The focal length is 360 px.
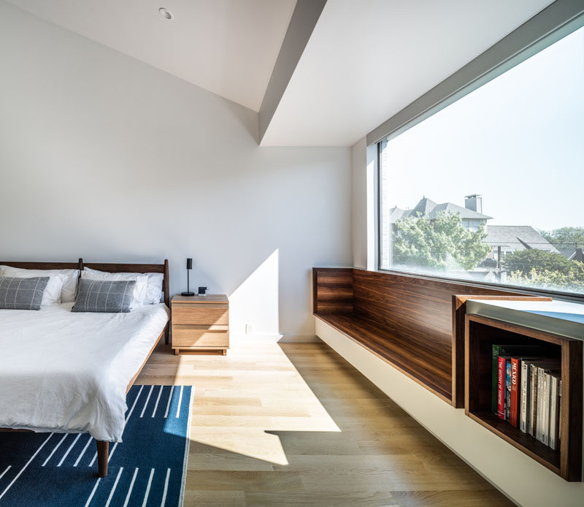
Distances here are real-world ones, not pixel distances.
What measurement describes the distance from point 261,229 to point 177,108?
5.45 feet

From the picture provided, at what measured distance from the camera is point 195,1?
9.18ft

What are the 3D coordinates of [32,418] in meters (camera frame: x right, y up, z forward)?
(-1.25, -0.79, 1.75)

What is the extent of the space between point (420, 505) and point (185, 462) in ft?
3.75

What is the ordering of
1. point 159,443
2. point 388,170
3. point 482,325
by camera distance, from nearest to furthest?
point 482,325 → point 159,443 → point 388,170

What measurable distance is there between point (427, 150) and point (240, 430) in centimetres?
242

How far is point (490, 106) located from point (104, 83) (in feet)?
12.8

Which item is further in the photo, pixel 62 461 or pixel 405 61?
pixel 405 61

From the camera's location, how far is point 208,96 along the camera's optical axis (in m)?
4.16

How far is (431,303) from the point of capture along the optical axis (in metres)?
2.53

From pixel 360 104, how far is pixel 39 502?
126 inches

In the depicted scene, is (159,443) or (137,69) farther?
(137,69)

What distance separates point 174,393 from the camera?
2732mm

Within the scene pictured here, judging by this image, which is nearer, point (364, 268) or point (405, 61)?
point (405, 61)

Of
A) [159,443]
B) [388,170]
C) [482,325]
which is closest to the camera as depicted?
[482,325]

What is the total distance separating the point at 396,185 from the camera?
347cm

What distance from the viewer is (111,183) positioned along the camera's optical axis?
4.05 metres

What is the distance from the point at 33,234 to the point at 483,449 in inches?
177

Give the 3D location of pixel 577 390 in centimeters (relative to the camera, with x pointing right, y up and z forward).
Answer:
(91, -44, 116)

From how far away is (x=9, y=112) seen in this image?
3.94 meters

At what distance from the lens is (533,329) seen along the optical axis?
1336 mm

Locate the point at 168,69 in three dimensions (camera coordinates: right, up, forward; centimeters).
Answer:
(-137, 204, 402)

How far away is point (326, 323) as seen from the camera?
3789 millimetres
